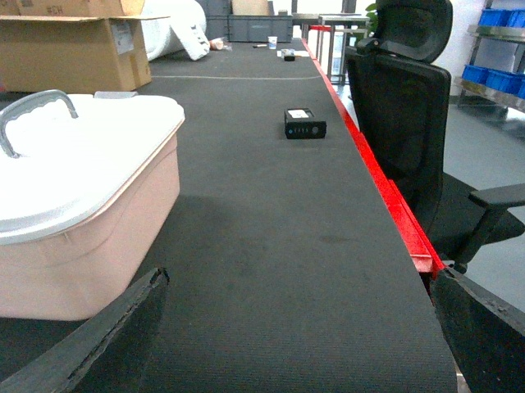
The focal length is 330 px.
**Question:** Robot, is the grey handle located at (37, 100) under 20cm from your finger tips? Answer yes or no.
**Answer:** no

